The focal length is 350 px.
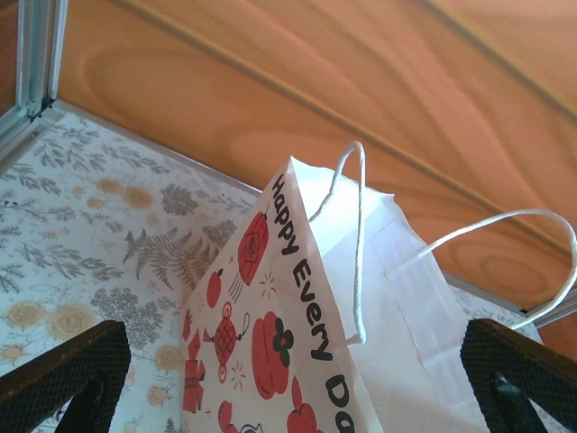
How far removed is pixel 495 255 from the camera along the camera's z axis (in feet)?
2.647

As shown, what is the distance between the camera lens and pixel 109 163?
511 mm

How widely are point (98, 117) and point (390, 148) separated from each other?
0.497 m

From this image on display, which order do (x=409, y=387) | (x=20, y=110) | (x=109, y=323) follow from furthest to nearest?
(x=20, y=110) > (x=409, y=387) > (x=109, y=323)

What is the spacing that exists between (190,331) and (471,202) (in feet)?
1.944

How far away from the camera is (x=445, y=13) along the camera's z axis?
47.2 cm

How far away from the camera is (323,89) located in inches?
21.72

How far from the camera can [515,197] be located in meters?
0.688

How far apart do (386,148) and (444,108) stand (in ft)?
0.367

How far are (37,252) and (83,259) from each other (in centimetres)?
4.6

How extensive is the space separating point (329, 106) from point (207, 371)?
0.429 m

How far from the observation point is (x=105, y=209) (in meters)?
0.460

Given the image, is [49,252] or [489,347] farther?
[49,252]

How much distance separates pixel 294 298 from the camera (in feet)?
0.733

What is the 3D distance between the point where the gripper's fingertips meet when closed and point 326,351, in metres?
0.106

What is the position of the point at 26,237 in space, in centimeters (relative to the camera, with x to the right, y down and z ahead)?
(-29.2, 2.4, 38.7)

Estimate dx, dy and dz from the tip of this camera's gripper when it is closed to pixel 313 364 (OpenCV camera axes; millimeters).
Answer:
(12, 51, 103)

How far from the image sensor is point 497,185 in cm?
67.0

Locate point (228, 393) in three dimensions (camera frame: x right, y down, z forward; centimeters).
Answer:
(-4.8, 14.1, 27.6)

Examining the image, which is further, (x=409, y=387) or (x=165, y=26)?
(x=165, y=26)

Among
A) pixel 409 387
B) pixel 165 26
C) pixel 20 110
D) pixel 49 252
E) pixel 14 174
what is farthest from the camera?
pixel 20 110

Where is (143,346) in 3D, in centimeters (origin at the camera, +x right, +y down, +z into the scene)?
(-15.8, 14.3, 38.0)

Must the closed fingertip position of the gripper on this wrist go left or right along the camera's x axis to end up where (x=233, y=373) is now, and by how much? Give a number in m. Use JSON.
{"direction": "left", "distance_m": 0.045}

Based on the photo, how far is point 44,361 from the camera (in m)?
0.069

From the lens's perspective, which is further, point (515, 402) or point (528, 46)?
point (528, 46)

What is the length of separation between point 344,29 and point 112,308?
0.467 meters

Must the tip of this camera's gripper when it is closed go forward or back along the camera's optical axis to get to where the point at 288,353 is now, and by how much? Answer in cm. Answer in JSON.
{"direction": "forward", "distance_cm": 12.4}
